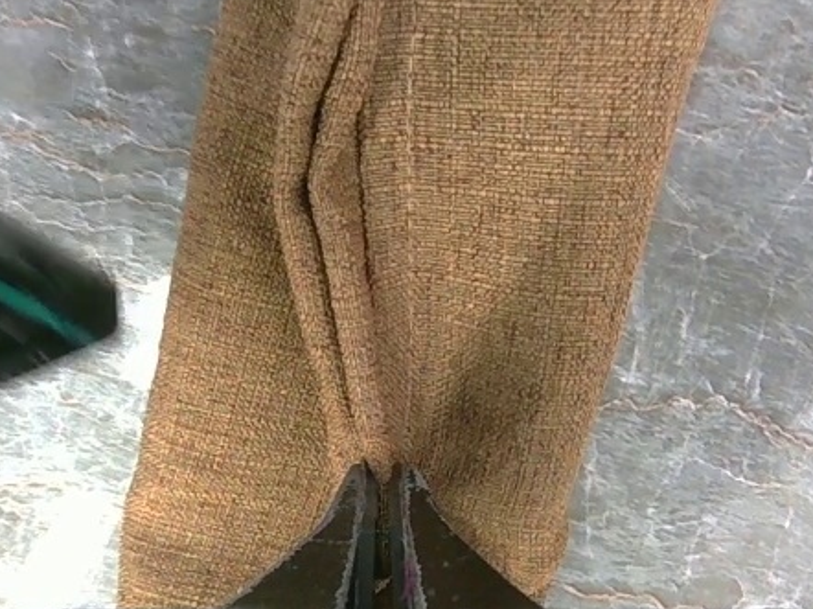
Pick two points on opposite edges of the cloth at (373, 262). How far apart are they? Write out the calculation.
Physical size ≈ 9.0 cm
Edges: (182, 225), (624, 312)
Size in the image = √((624 − 182)² + (312 − 225)²) = 450 px
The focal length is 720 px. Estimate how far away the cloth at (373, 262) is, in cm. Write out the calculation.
Depth = focal length × physical size / size in the image = 720 × 9.0 / 450 = 14.4 cm
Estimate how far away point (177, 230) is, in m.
0.153
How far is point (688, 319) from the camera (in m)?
0.147
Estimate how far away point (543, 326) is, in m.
0.143
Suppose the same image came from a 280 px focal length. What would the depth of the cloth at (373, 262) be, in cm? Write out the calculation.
Depth = focal length × physical size / size in the image = 280 × 9.0 / 450 = 5.6 cm
